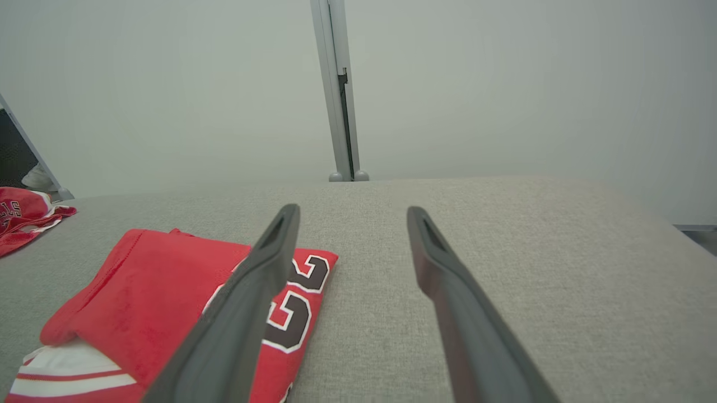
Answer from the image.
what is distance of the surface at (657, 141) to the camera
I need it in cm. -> 60.0 cm
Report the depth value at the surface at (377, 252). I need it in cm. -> 28.1 cm
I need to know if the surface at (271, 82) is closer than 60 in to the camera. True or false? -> True
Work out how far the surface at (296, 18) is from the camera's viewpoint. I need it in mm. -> 569 mm
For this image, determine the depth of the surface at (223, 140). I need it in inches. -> 28.9 in
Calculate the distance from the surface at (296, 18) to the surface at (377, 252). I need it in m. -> 0.540 m
